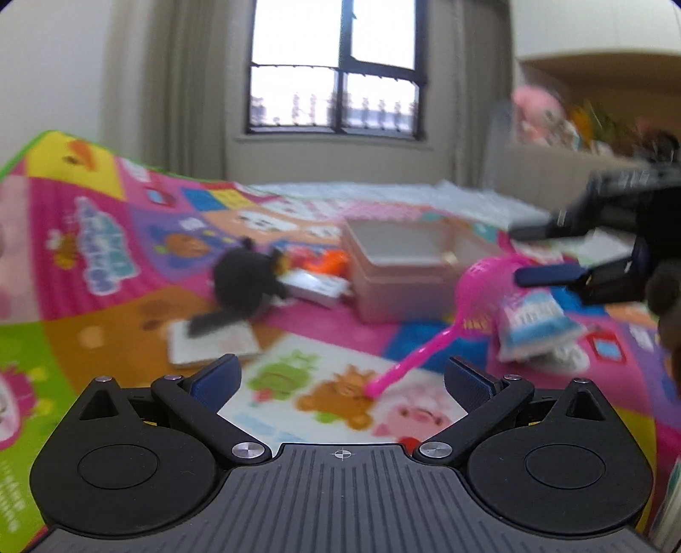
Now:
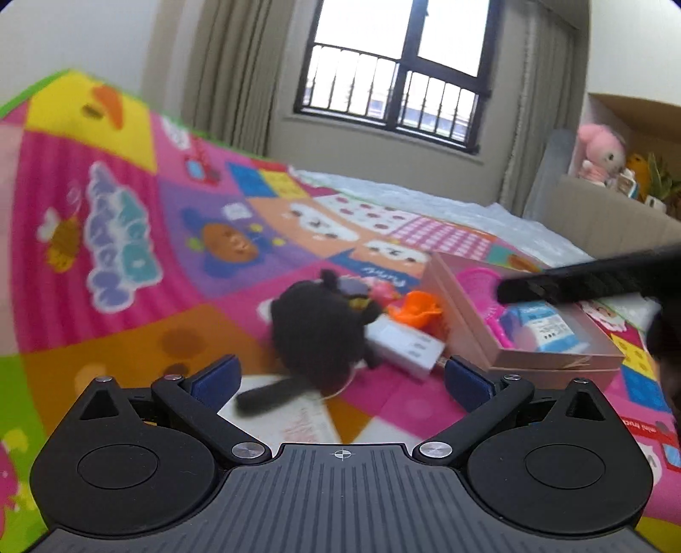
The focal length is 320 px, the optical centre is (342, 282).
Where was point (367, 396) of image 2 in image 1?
[283, 320]
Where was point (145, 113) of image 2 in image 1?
[110, 157]
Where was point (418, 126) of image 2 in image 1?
[365, 126]
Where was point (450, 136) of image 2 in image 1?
[397, 129]
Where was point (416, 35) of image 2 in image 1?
[348, 40]
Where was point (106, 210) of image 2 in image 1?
[92, 228]
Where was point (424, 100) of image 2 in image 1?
[366, 99]
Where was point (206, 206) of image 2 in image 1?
[167, 222]
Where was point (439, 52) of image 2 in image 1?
[374, 53]
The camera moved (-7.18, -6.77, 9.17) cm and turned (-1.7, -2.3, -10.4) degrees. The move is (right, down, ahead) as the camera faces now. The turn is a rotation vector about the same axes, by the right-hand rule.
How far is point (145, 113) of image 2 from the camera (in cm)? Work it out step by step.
Match in image 1: (110, 157)
Lens distortion: too large to triangulate
Depth ≈ 32.1 cm
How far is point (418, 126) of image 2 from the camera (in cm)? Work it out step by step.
Match in image 1: (365, 126)
Lens distortion: too large to triangulate
Depth ≈ 190.4 cm
